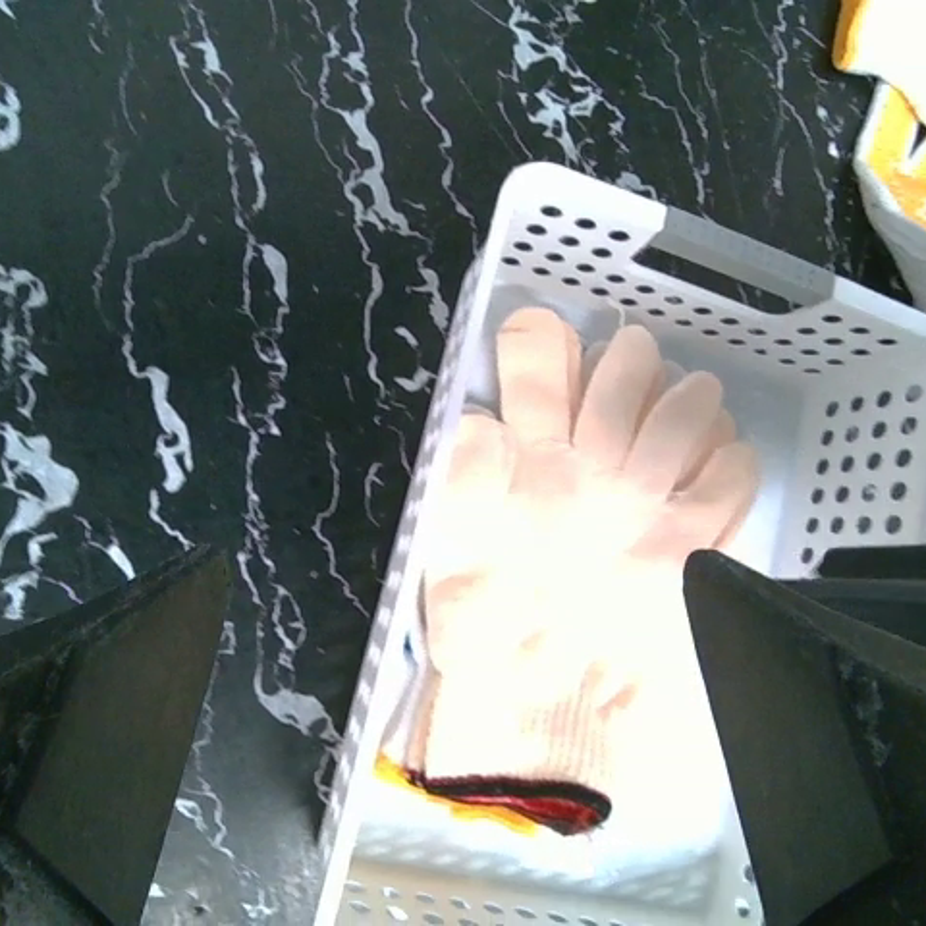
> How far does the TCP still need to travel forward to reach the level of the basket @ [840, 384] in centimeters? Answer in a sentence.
Projected onto the approach axis, the distance from the fingertips to the basket comes to 18.9 cm.
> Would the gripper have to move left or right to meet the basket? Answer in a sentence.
Relative to the end effector, the basket falls on the right.
